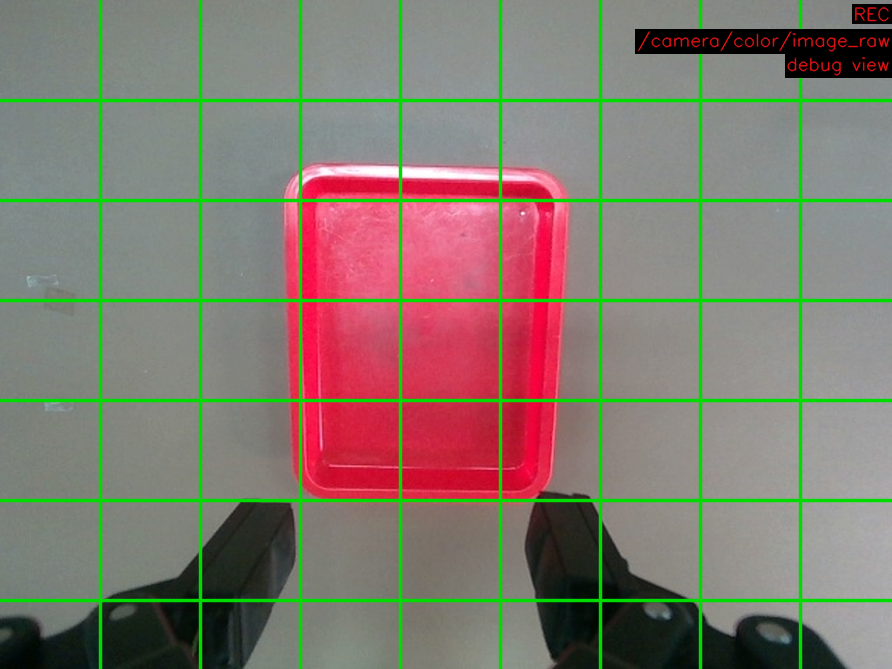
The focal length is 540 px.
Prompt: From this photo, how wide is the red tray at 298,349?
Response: 26.4 cm

